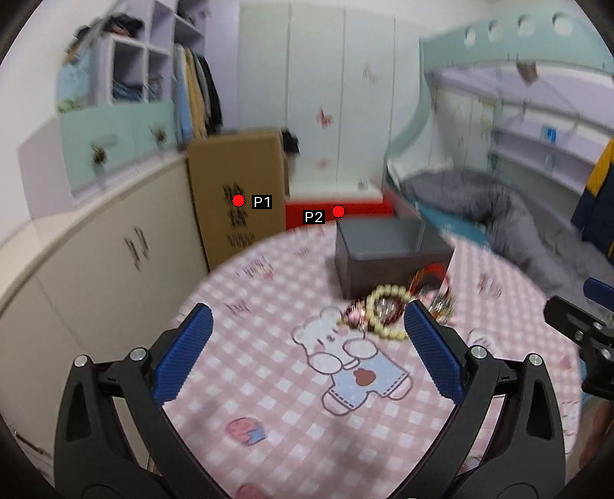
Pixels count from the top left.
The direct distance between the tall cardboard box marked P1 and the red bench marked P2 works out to 27.0 inches.
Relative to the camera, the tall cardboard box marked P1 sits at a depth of 42.8 inches.
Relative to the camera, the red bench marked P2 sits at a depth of 60.2 inches.
